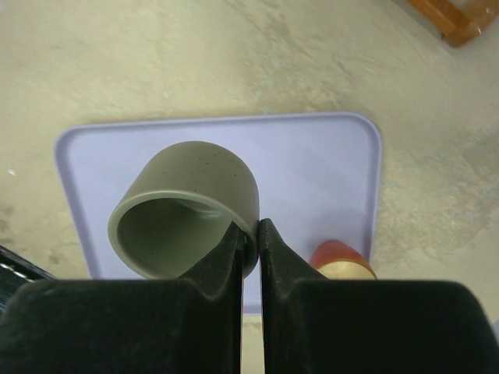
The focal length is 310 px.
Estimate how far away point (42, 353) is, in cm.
3.0
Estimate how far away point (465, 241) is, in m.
0.310
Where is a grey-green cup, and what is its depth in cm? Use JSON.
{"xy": [195, 188], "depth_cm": 11.9}
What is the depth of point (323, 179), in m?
0.294
